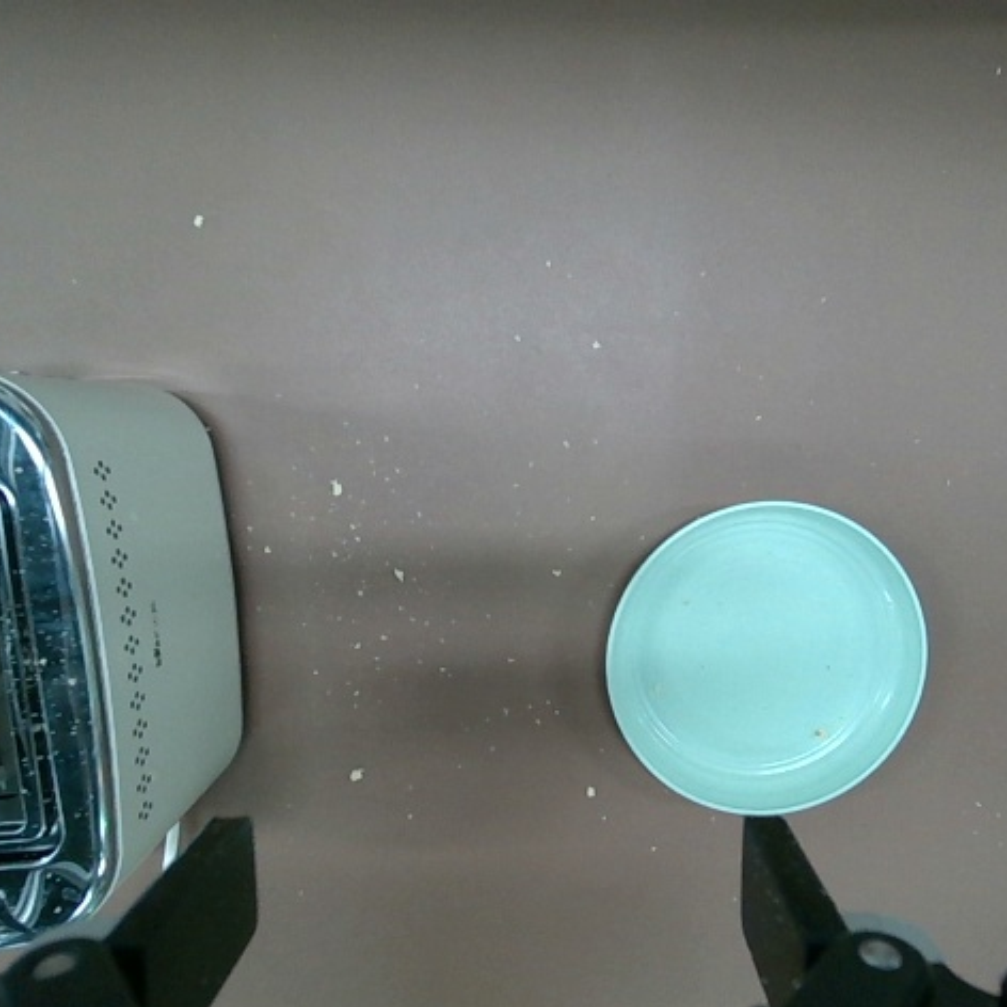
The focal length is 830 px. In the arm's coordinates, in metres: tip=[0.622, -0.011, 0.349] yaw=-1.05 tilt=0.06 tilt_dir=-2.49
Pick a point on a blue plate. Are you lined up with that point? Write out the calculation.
Blue plate: pixel (766, 641)
Going straight down, the gripper lands at: (532, 538)
Offset right in the image: about 0.147 m
Offset up in the image: about -0.068 m
Image right, in the arm's axes = (cos(yaw), sin(yaw)) = (cos(-1.05), sin(-1.05)) = (0.498, -0.867)
Image up, in the arm's axes = (-sin(yaw), cos(yaw)) = (0.867, 0.498)
Move = offset right * image right + offset up * image up = 0.147 * (0.498, -0.867) + (-0.068) * (0.867, 0.498) = (0.014, -0.161) m
New position = tip + move = (0.622, -0.011) + (0.014, -0.161) = (0.636, -0.172) m
Distance to move = sqrt(0.014^2 + (-0.161)^2) = 0.162 m
Lined up (within 0.02 m)? 0.162 >= 0.02, so no
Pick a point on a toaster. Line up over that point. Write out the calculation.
Toaster: pixel (56, 677)
Going straight down, the gripper lands at: (532, 538)
Offset right in the image: about -0.191 m
Offset up in the image: about -0.023 m
Image right, in the arm's axes = (cos(yaw), sin(yaw)) = (cos(-1.05), sin(-1.05)) = (0.498, -0.867)
Image up, in the arm's axes = (-sin(yaw), cos(yaw)) = (0.867, 0.498)
Move = offset right * image right + offset up * image up = -0.191 * (0.498, -0.867) + (-0.023) * (0.867, 0.498) = (-0.115, 0.154) m
New position = tip + move = (0.622, -0.011) + (-0.115, 0.154) = (0.507, 0.143) m
Distance to move = sqrt((-0.115)^2 + 0.154^2) = 0.192 m
Lined up to begin with (within 0.02 m)? 0.192 >= 0.02, so no
